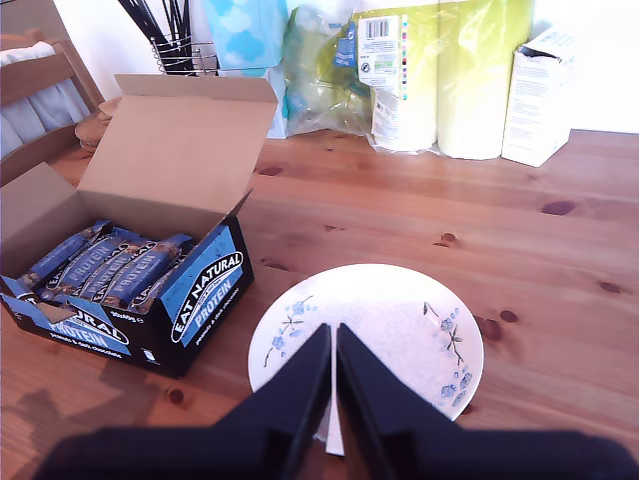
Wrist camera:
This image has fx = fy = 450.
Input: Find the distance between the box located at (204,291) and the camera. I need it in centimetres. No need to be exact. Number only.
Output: 42
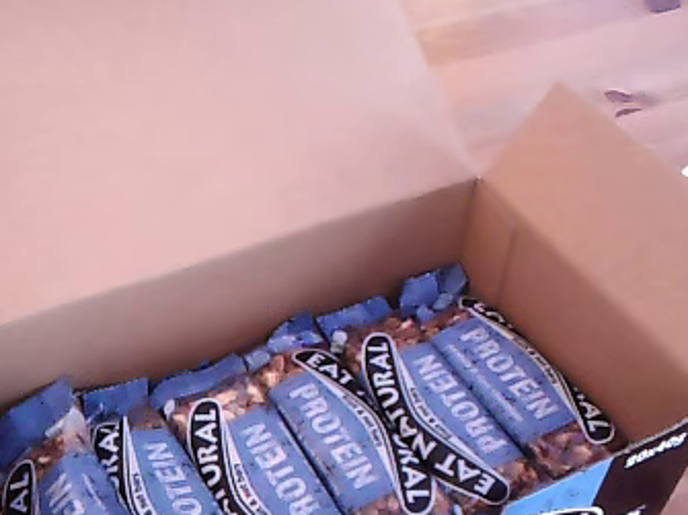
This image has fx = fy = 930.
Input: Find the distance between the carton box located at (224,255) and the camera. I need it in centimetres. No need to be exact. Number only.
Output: 36
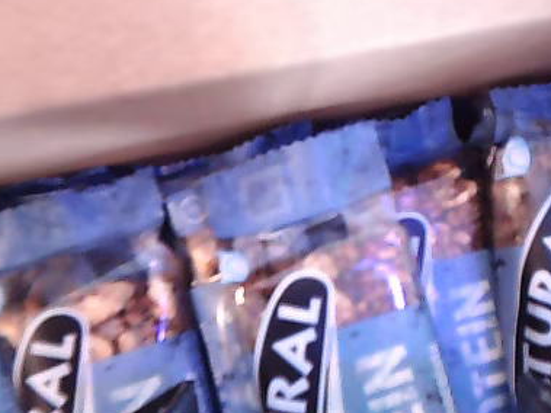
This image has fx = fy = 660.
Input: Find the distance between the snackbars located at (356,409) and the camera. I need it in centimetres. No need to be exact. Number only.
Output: 13
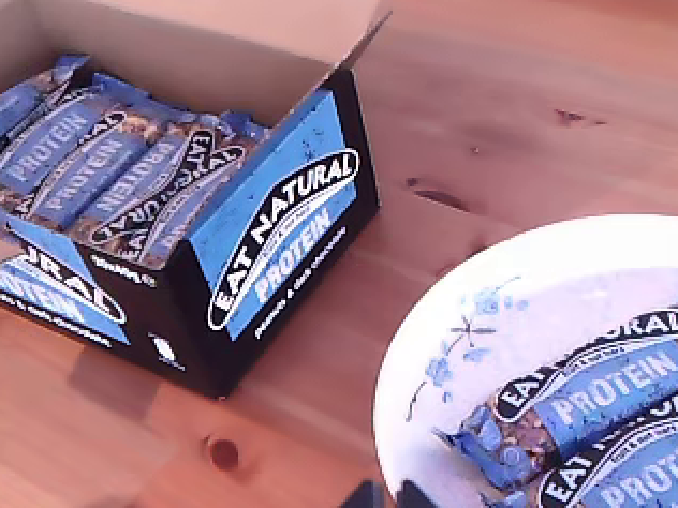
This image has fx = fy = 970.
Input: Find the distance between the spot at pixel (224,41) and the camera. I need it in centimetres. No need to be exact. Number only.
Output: 49
